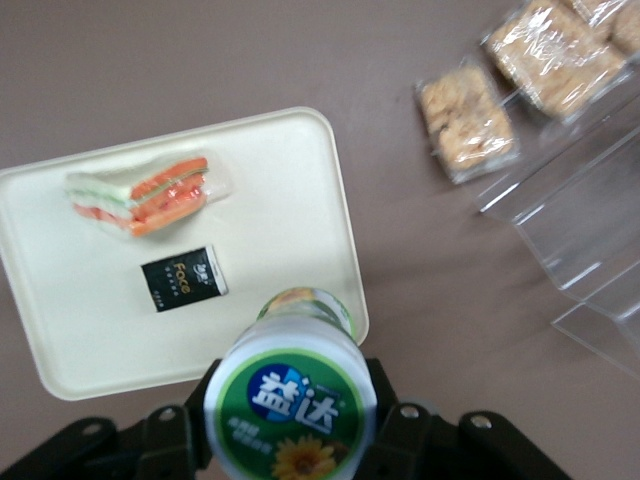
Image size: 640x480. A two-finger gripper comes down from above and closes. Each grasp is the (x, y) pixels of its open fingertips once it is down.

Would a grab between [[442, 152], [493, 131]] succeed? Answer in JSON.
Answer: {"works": false, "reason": "too_narrow"}

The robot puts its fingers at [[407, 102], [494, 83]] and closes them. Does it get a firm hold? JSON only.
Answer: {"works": true}

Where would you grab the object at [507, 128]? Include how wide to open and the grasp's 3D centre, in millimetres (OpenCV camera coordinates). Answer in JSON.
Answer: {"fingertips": [[422, 147], [505, 102]], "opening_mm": 89, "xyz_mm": [135, -112, 373]}

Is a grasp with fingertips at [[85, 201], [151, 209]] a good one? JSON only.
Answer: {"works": false, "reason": "slips"}

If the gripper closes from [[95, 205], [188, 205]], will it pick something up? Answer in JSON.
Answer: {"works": false, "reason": "slips"}

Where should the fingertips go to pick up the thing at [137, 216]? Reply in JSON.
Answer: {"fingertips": [[113, 171], [124, 238]]}

